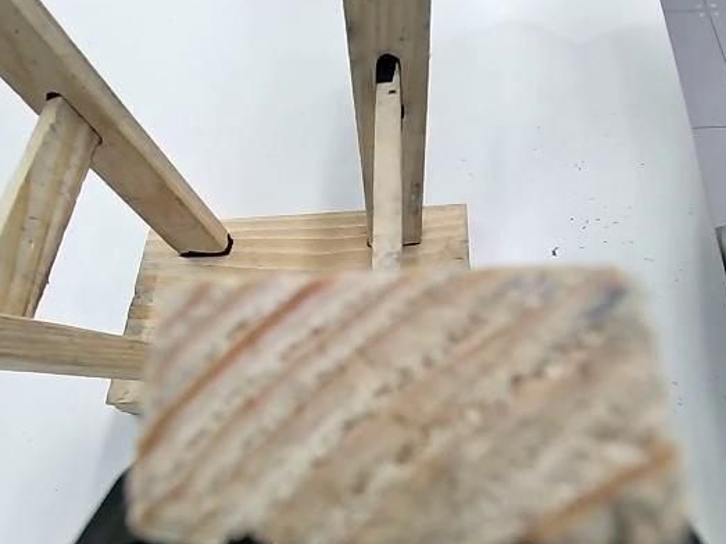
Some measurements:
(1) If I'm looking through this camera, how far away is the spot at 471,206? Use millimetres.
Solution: 321
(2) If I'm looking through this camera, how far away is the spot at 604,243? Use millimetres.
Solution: 289
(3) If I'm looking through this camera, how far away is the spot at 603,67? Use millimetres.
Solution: 355
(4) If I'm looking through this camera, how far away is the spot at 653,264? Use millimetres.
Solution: 277
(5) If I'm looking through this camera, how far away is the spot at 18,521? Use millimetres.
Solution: 270
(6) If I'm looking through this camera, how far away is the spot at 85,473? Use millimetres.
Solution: 278
